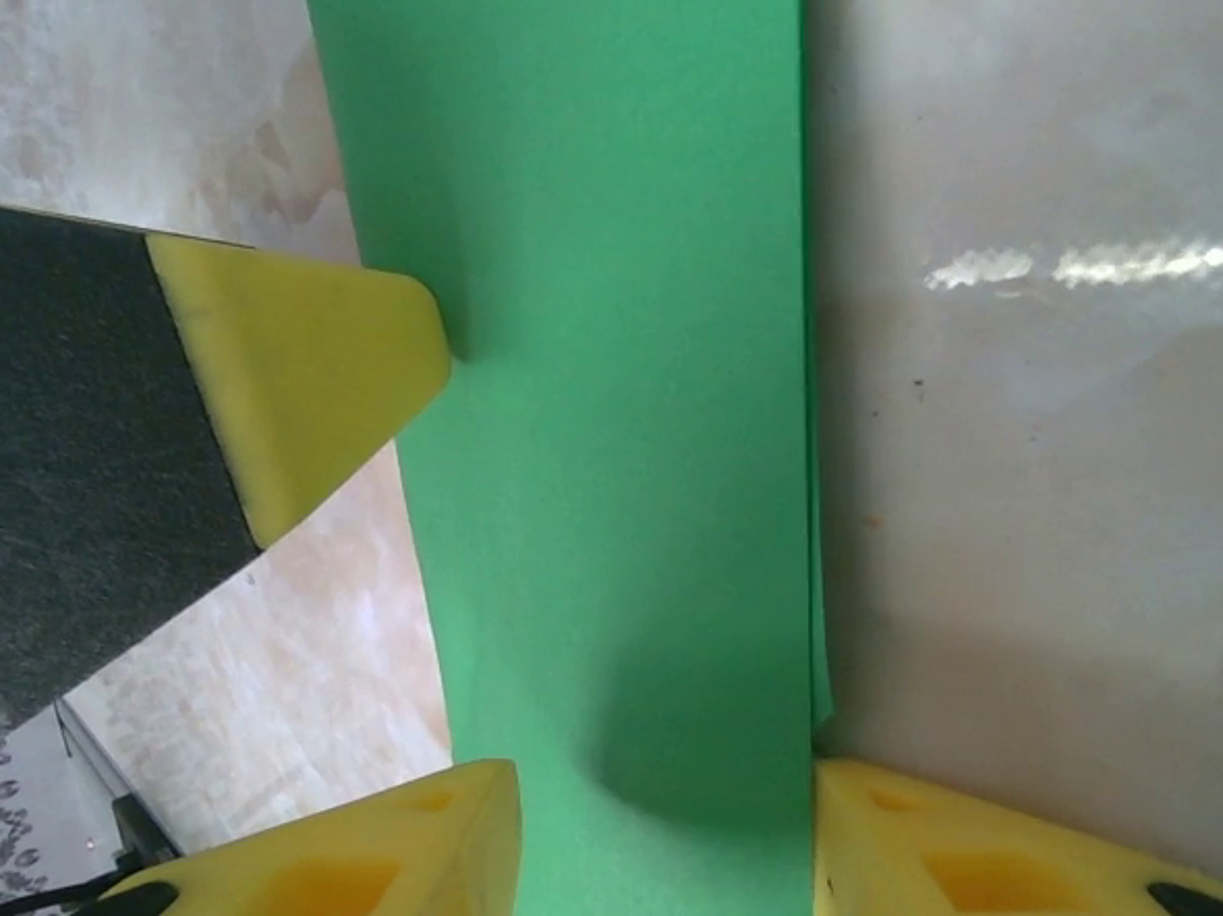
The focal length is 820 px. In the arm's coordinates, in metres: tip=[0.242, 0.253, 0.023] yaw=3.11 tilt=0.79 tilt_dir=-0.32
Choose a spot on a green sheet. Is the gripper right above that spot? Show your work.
Green sheet: pixel (573, 158)
Spot straight below the gripper: (717, 763)
Gap right in the image ≈ -0.020 m
Gap up in the image ≈ 0.071 m
Image right, in the arm's axes = (cos(yaw), sin(yaw)) = (cos(3.11), sin(3.11)) = (-1.000, 0.032)
Image up, in the arm's axes = (-sin(yaw), cos(yaw)) = (-0.032, -1.000)
Move = gap right × image right + gap up × image up = -0.020 × (-1.000, 0.032) + 0.071 × (-0.032, -1.000) = (0.018, -0.072) m
Target = tip + move = (0.242, 0.253) + (0.018, -0.072) = (0.260, 0.181) m
Length of the move = √(0.018² + (-0.072)²) = 0.074 m
Lined up (within 0.02 m)? 0.074 ≥ 0.02, so no
